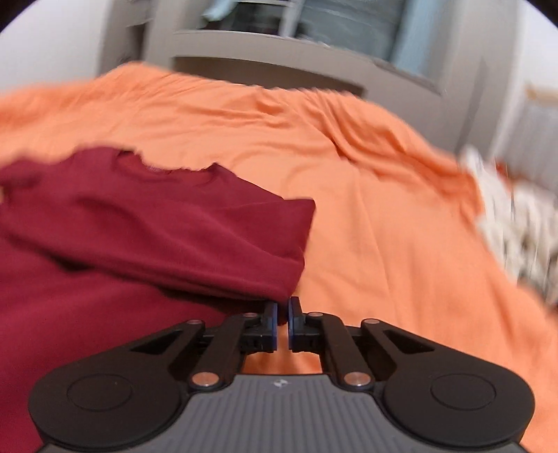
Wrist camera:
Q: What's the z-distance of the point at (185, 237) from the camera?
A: That's 0.181 metres.
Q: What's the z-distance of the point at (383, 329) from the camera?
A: That's 0.084 metres.
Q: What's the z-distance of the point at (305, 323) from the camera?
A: That's 0.103 metres.
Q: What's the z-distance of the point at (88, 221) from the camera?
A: That's 0.180 metres.
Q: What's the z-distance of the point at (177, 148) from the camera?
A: That's 0.416 metres.
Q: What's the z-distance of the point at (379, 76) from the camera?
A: That's 1.266 metres.
